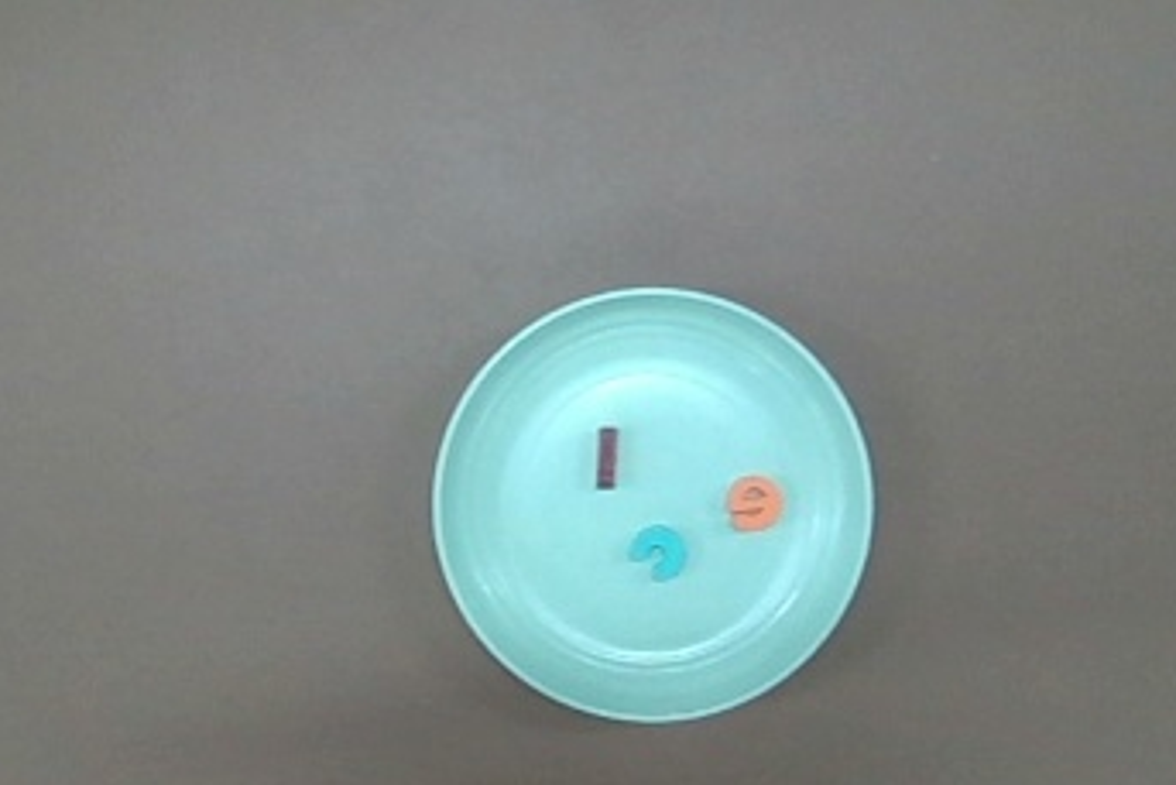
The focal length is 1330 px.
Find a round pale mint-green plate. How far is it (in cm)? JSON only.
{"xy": [711, 399], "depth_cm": 61.6}
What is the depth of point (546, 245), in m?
0.621
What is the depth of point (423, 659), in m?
0.634
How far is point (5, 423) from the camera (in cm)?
63.5
